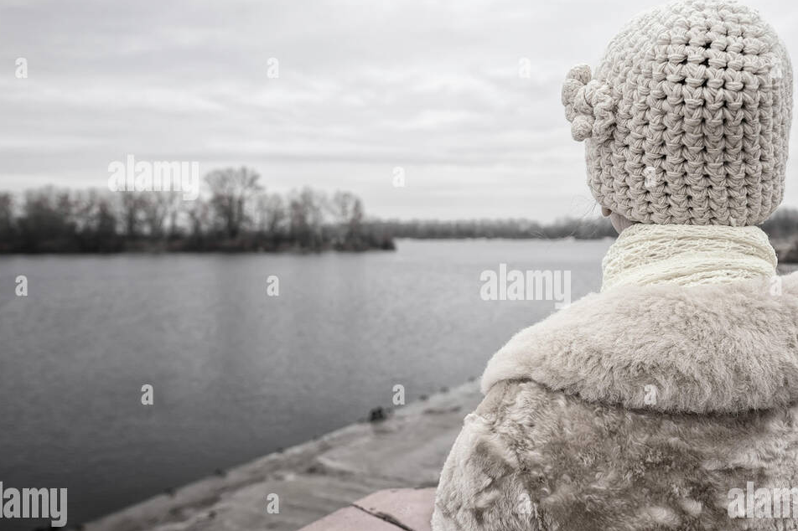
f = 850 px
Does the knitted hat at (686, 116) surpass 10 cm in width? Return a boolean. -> true
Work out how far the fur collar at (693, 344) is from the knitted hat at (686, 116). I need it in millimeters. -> My estimate is 261 mm.
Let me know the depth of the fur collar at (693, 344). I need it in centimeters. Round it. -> It's roughly 81 cm from the lens.
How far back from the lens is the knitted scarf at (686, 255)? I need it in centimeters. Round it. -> The depth is 92 cm.
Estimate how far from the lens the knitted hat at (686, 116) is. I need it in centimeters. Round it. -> I'd estimate 91 cm.
